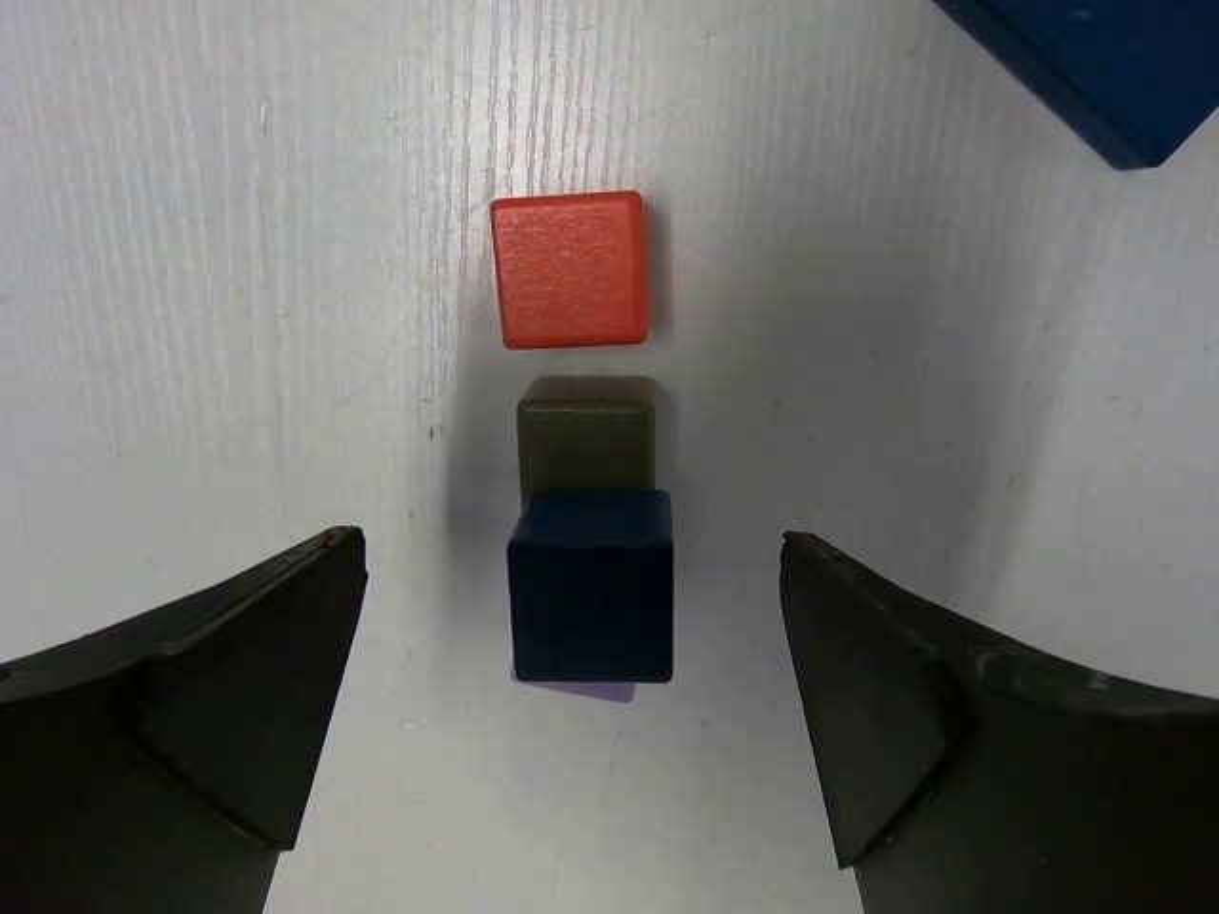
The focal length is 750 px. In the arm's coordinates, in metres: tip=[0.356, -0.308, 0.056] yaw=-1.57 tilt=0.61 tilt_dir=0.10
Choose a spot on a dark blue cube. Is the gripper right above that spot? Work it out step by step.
Dark blue cube: at (591, 553)
Where the gripper would land: (568, 548)
Offset right in the picture ≈ 0.006 m
Offset up in the picture ≈ 0.006 m
Picture right, in the arm's axes = (cos(yaw), sin(yaw)) = (cos(-1.57), sin(-1.57)) = (0.001, -1.000)
Picture up, in the arm's axes = (-sin(yaw), cos(yaw)) = (1.000, 0.001)
Move = offset right × picture right + offset up × picture up = 0.006 × (0.001, -1.000) + 0.006 × (1.000, 0.001) = (0.006, -0.006) m
New position = tip + move = (0.356, -0.308) + (0.006, -0.006) = (0.362, -0.314) m
Distance to move = √(0.006² + (-0.006)²) = 0.008 m
Lined up (within 0.02 m)? 0.008 < 0.02, so yes
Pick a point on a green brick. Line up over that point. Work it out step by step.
Green brick: at (585, 429)
Where the gripper would land: (568, 548)
Offset right in the picture ≈ 0.002 m
Offset up in the picture ≈ 0.021 m
Picture right, in the arm's axes = (cos(yaw), sin(yaw)) = (cos(-1.57), sin(-1.57)) = (0.001, -1.000)
Picture up, in the arm's axes = (-sin(yaw), cos(yaw)) = (1.000, 0.001)
Move = offset right × picture right + offset up × picture up = 0.002 × (0.001, -1.000) + 0.021 × (1.000, 0.001) = (0.021, -0.002) m
New position = tip + move = (0.356, -0.308) + (0.021, -0.002) = (0.377, -0.310) m
Distance to move = √(0.021² + (-0.002)²) = 0.021 m
Lined up before moving (within 0.02 m)? 0.021 ≥ 0.02, so no
